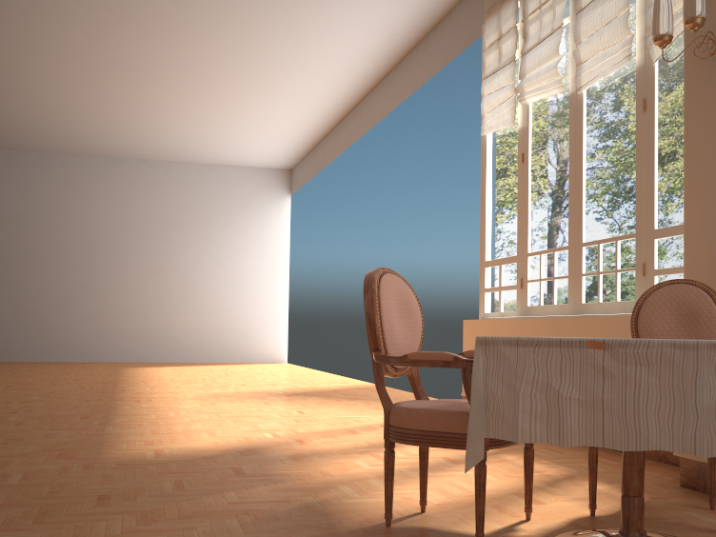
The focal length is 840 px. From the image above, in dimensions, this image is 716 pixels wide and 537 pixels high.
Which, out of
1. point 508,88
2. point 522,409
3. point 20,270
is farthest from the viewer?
point 20,270

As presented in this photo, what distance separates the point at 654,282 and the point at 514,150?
7.46 ft

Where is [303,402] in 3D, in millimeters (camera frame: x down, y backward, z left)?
(1275, -8024, 521)

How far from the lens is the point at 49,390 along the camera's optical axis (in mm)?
8992

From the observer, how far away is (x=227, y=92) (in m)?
12.0

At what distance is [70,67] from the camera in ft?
36.0

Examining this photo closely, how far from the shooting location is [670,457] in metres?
4.45

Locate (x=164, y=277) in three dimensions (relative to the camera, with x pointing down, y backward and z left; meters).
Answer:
(0.18, -16.79, 3.83)

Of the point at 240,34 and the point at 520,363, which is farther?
the point at 240,34

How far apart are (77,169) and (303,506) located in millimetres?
14495

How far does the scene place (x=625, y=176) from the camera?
5288 millimetres

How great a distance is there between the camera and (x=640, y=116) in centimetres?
514

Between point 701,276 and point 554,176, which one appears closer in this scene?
point 701,276

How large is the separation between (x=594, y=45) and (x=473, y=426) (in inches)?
150

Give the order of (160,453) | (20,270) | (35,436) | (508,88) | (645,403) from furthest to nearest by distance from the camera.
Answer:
1. (20,270)
2. (508,88)
3. (35,436)
4. (160,453)
5. (645,403)

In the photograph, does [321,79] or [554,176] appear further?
[321,79]

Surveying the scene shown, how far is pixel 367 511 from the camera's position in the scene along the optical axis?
10.5 ft

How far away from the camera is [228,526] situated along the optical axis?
2.94m

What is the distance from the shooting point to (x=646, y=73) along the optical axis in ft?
16.7

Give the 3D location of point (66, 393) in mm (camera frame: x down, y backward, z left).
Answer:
(1277, -8642, 2971)

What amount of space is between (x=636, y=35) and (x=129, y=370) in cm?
1017

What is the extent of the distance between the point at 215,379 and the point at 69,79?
4489mm

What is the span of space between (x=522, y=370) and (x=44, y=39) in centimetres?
905
